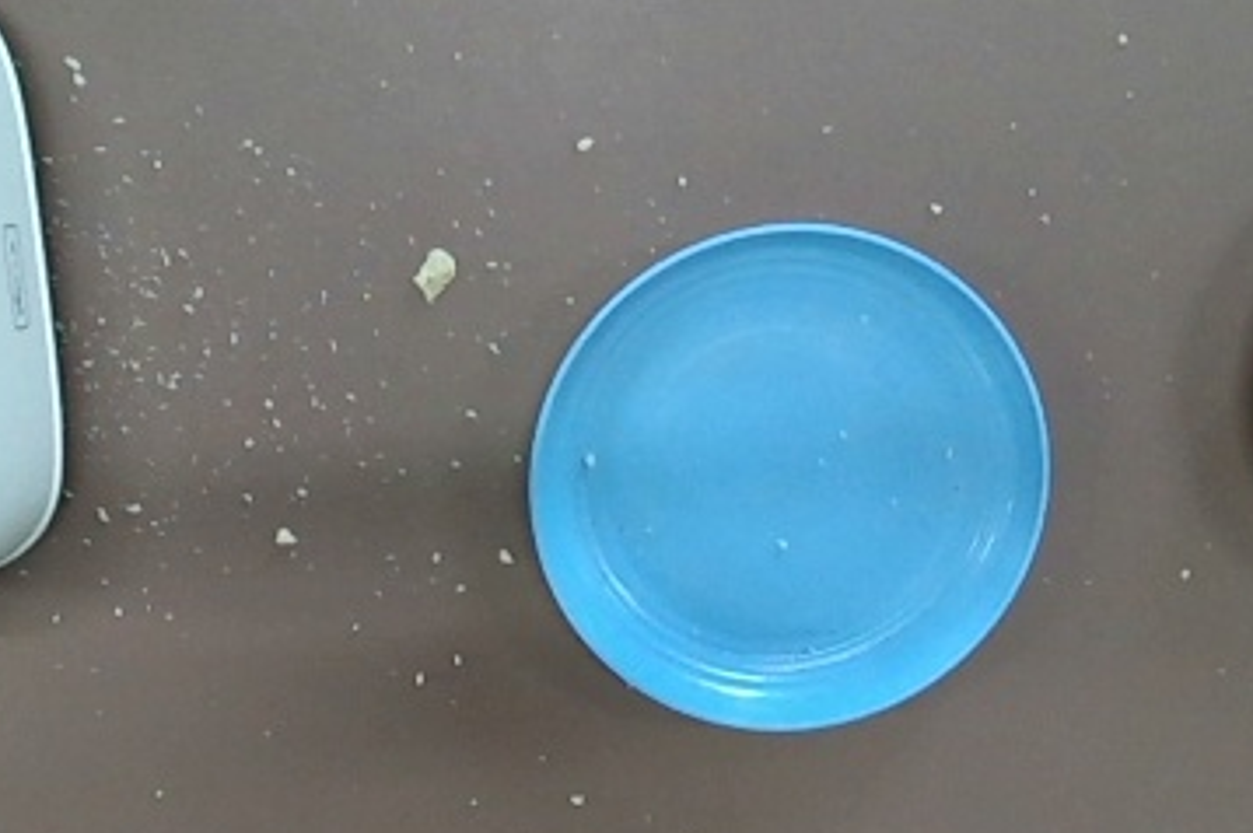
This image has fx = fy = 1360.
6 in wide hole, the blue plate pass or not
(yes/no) no
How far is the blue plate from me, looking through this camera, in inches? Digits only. 21.0
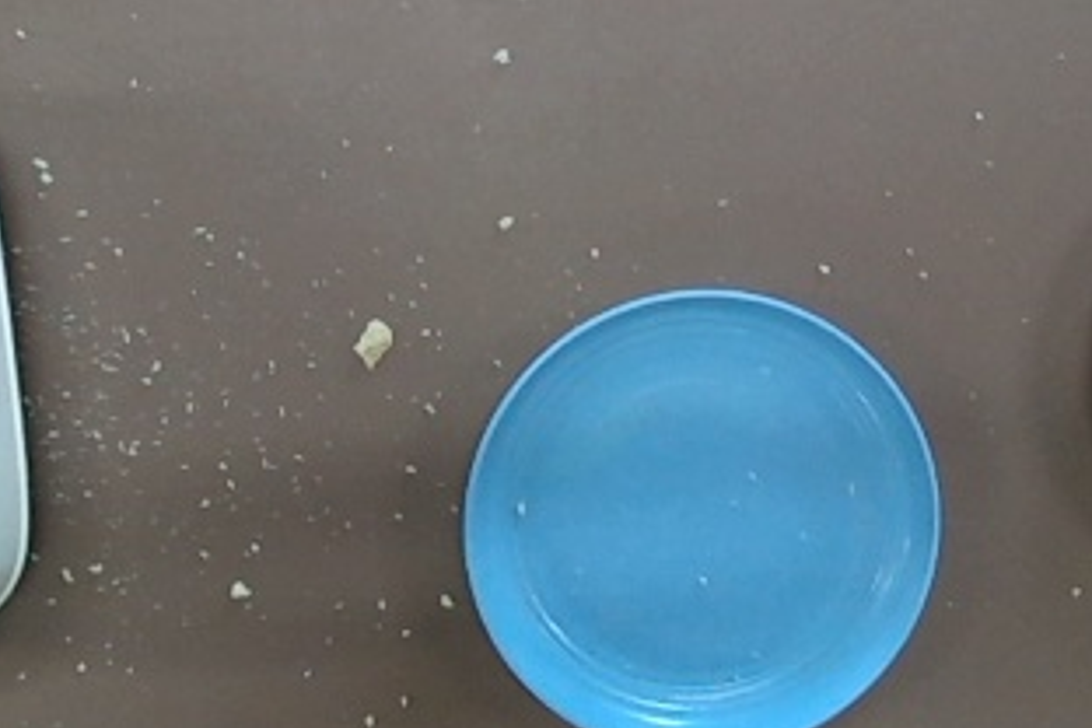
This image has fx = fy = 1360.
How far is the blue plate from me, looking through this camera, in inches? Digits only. 22.7
